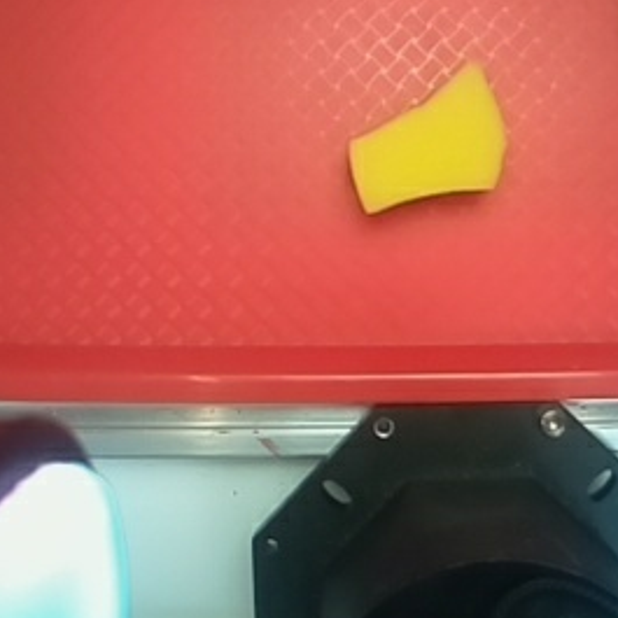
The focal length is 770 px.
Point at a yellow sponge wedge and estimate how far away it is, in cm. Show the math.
Pixel: (427, 148)
Opposite edges: (350, 166), (502, 120)
Span in pixels = sqrt((502 - 350)**2 + (166 - 120)**2) = 159 px
Real span ~ 5.5 cm
Depth = focal length * real span / span in pixels = 770 * 5.5 / 159 = 26.6 cm
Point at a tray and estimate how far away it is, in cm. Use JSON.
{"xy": [159, 94], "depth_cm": 29.5}
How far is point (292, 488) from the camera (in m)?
0.29
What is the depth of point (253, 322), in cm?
29.0
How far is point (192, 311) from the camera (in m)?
0.29
